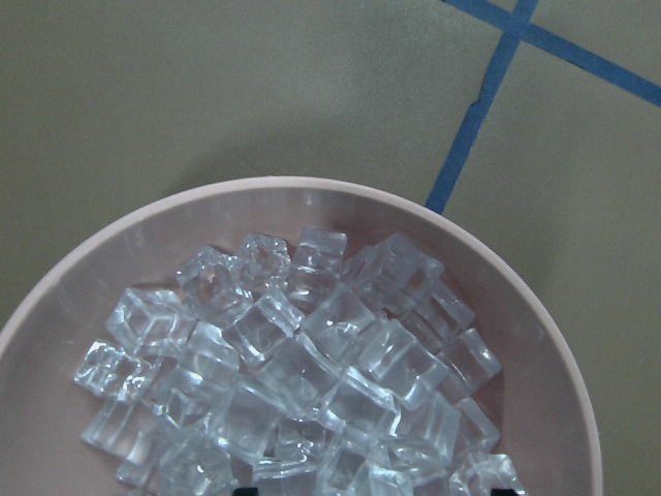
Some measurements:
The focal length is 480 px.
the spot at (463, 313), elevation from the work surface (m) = 0.059
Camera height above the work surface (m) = 0.244
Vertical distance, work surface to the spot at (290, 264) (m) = 0.047
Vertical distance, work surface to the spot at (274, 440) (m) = 0.060
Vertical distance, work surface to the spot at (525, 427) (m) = 0.067
